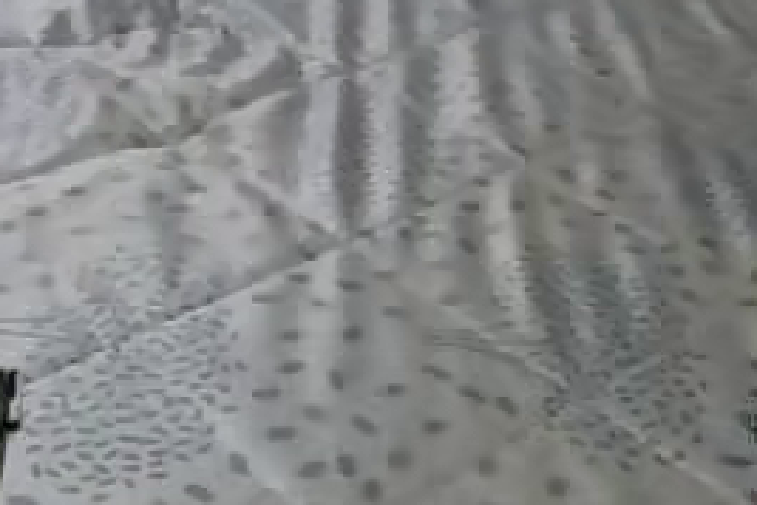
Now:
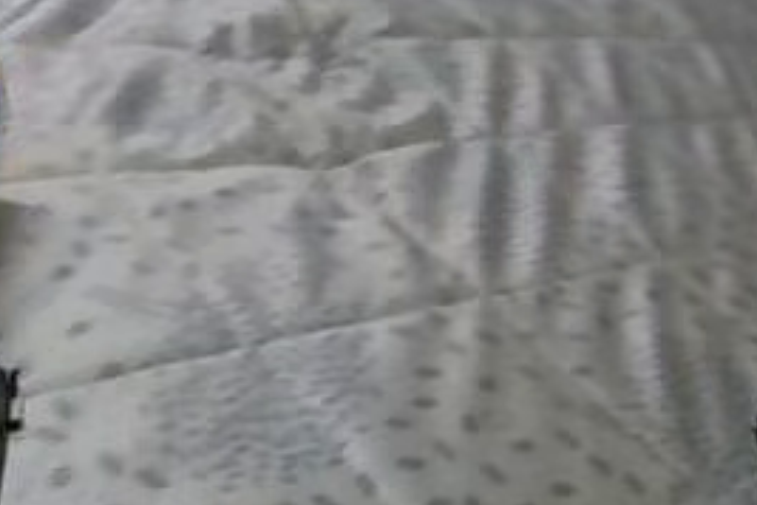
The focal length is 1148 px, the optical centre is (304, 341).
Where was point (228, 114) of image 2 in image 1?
[72, 106]
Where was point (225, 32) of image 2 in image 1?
[62, 18]
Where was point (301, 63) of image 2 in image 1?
[145, 34]
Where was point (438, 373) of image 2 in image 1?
[303, 333]
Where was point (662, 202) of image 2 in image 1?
[521, 104]
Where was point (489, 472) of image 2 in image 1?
[360, 424]
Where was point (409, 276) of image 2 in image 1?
[267, 238]
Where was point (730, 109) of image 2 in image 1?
out of view
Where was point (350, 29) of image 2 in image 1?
out of view
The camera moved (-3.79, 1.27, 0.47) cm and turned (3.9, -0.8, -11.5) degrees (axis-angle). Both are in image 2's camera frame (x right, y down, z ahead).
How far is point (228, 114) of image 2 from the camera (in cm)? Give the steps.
In image 1: (72, 106)
Lens distortion: small
Without the rotation = (72, 106) rotated by (-3.9, 0.8, 11.5) degrees = (134, 147)
Parallax in x = 134 − 228 = -94 px
Pixels from centre = 134 − 304 = -170 px
Depth = (focal length × move right − pixels from centre × move ahead) / parallax = (1148 × (-3.79) − (-170) × 0.47) / (-94) = (-4350.92 − (-79.9)) / (-94) = -4271.02 / (-94) = 45.4 cm
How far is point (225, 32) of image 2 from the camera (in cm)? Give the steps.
In image 1: (62, 18)
Lens distortion: small
Without the rotation = (62, 18) rotated by (-3.9, 0.8, 11.5) degrees = (143, 62)
Parallax in x = 143 − 225 = -82 px
Pixels from centre = 143 − 304 = -161 px
Depth = (focal length × move right − pixels from centre × move ahead) / parallax = (1148 × (-3.79) − (-161) × 0.47) / (-82) = (-4350.92 − (-75.67)) / (-82) = -4275.25 / (-82) = 52.1 cm
